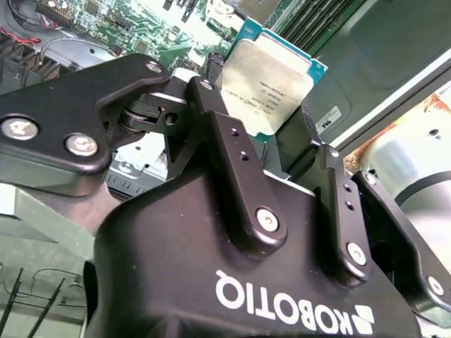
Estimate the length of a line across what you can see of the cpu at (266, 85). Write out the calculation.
Physical size ≈ 4.0 cm
Edges: (225, 59), (297, 106)
Apparent size = √((297 - 225)² + (106 - 59)²) = 86 px
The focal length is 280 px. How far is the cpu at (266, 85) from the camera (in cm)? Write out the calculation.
Depth = focal length × physical size / apparent size = 280 × 4.0 / 86 = 13.0 cm
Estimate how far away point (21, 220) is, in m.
0.064
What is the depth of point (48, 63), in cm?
27.4
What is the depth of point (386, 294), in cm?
7.2
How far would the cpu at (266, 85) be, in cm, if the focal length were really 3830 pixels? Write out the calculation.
Depth = focal length × physical size / apparent size = 3830 × 4.0 / 86 = 178.1 cm
